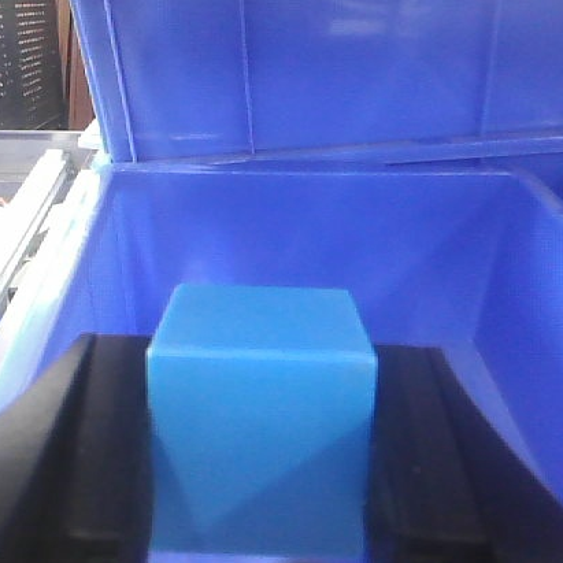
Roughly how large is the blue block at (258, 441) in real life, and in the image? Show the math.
Physical span ≈ 4.5 cm
Endpoints: (255, 552), (264, 288)
Span in the image = √((264 - 255)² + (552 - 288)²) = 264 px
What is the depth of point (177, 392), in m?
0.104
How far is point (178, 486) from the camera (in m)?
0.109
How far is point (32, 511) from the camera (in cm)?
7.3
